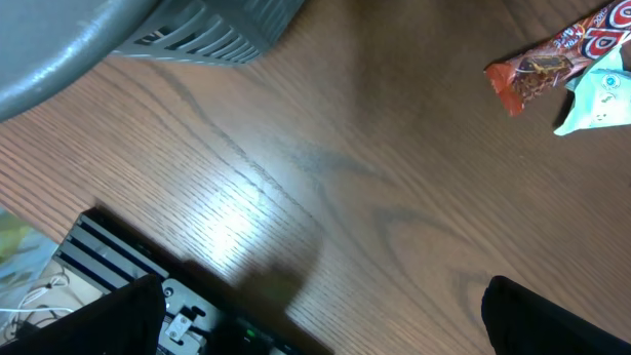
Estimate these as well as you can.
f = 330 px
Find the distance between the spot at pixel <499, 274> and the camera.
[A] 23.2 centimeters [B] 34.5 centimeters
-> [B] 34.5 centimeters
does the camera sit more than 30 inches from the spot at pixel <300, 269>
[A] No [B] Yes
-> [A] No
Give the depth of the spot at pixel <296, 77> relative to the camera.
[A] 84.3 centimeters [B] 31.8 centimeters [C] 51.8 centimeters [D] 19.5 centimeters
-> [B] 31.8 centimeters
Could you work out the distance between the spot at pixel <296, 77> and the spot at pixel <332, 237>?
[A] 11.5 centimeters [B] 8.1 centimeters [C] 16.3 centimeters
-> [C] 16.3 centimeters
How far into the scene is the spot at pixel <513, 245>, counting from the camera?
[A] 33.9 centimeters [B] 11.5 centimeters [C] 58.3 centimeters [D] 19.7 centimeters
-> [A] 33.9 centimeters
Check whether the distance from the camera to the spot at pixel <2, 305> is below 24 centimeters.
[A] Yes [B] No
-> [B] No
